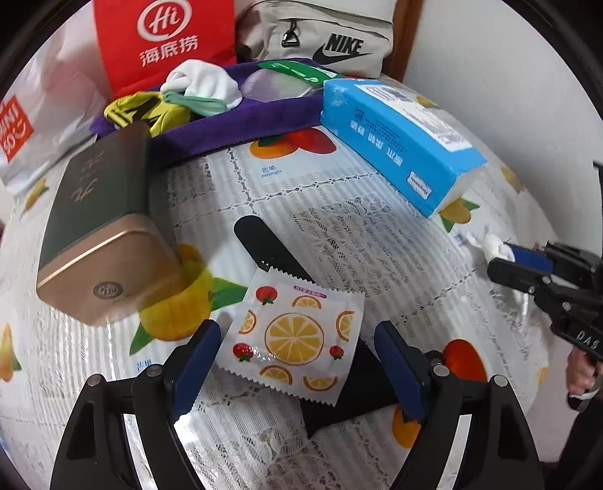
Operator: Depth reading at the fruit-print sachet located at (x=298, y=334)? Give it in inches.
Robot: 4.4 in.
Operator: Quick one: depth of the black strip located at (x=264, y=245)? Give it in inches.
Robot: 5.7 in.
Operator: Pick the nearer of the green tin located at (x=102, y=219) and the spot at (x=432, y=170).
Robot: The green tin located at (x=102, y=219).
